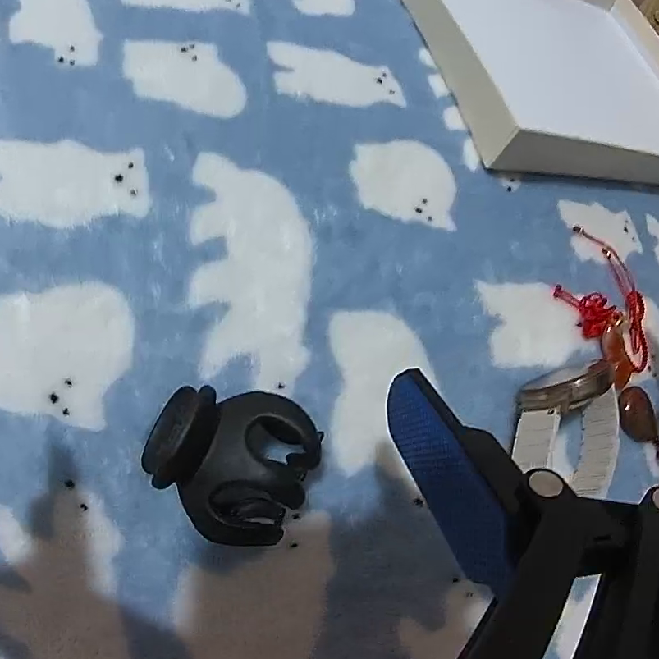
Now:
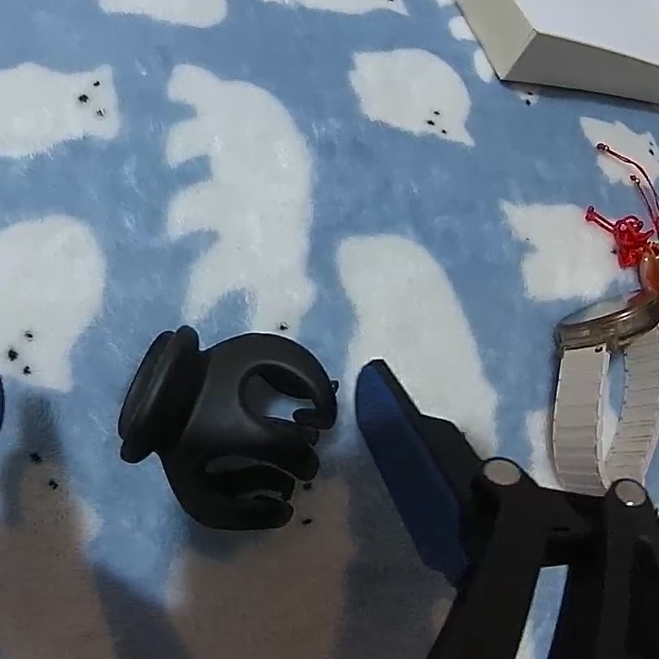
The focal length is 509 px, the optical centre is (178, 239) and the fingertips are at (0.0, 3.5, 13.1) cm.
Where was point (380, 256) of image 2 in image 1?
[365, 327]
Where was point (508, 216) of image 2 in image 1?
[481, 293]
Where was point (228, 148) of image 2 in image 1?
[241, 230]
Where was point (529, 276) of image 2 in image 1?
[496, 346]
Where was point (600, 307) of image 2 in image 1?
[561, 373]
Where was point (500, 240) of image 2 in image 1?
[471, 314]
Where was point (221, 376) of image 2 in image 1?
[230, 423]
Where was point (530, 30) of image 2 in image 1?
[514, 127]
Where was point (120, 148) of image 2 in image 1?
[149, 226]
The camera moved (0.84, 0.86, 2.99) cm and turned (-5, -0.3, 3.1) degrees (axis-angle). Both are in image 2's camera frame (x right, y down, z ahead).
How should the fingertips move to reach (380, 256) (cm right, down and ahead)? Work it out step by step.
In image 1: (365, 327)
Lens distortion: too large to triangulate
Estimated depth ~ 15.5 cm
Right of the camera ~ 6.5 cm
Down from the camera ~ 0.6 cm
From the fingertips = (right, down, depth) - fingertips = (6.5, 0.6, 15.5) - (0.0, 3.5, 13.1) = (6.5, -2.9, 2.4) cm
Would closing now pinch that exact spot? no
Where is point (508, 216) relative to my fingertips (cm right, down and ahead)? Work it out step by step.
In image 1: (481, 293)
Lens distortion: too large to triangulate
Estimated depth ~ 16.4 cm
Right of the camera ~ 12.6 cm
Down from the camera ~ -0.9 cm
From the fingertips = (right, down, depth) - fingertips = (12.6, -0.9, 16.4) - (0.0, 3.5, 13.1) = (12.6, -4.4, 3.3) cm
Would closing now pinch that exact spot? no
